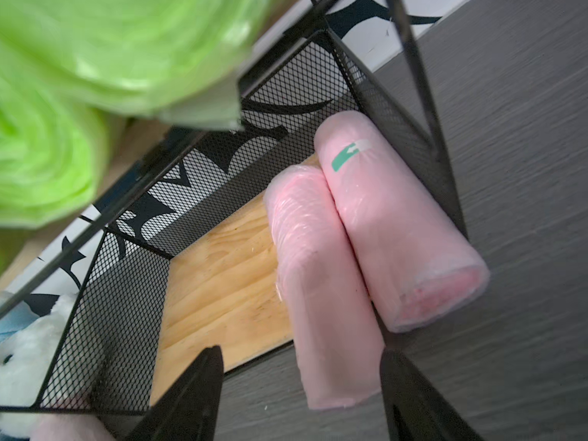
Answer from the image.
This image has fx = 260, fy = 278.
Own-frame vertical TCP shift toward the lime green plastic trash-bag roll at (30, 146) ... up
the lime green plastic trash-bag roll at (30, 146) left or right of hand ... left
fingertips to the pale pink roll at (338, 340) (inches) ... 1.2
